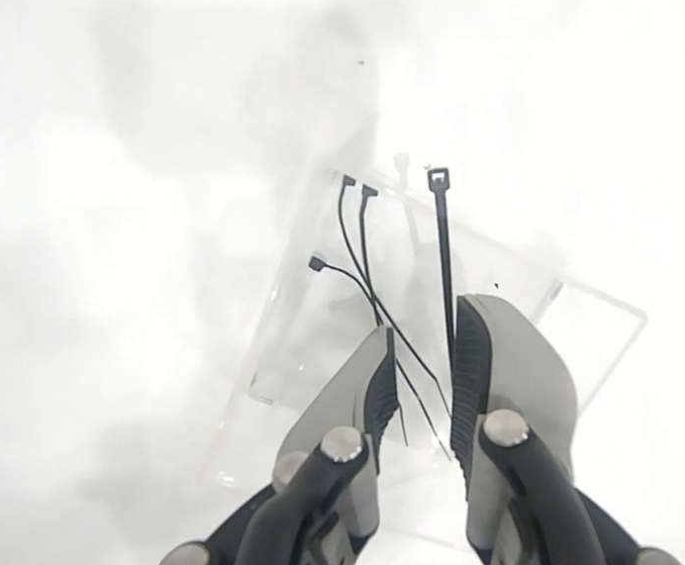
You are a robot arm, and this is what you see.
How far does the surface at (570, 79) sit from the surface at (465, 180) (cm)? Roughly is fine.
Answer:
about 4 cm
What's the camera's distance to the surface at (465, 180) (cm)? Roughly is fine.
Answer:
about 14 cm
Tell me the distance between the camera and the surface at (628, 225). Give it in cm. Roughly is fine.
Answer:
about 14 cm
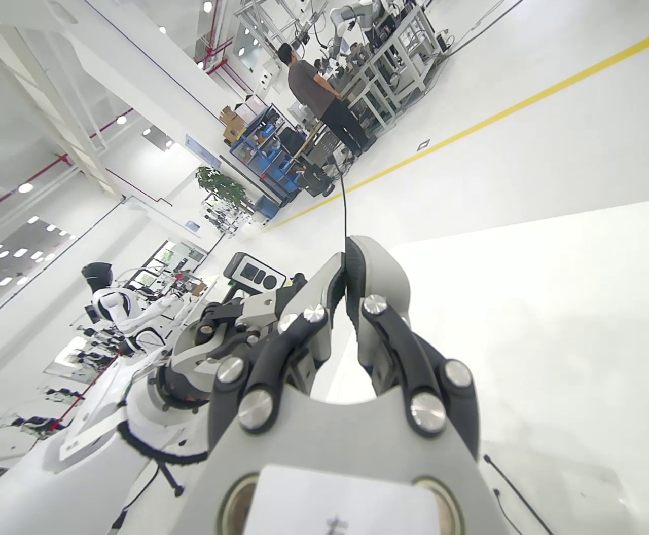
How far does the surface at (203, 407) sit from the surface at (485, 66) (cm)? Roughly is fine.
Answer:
about 357 cm
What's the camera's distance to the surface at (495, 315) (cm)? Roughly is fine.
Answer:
about 29 cm
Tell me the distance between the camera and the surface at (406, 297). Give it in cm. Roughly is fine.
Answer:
about 10 cm
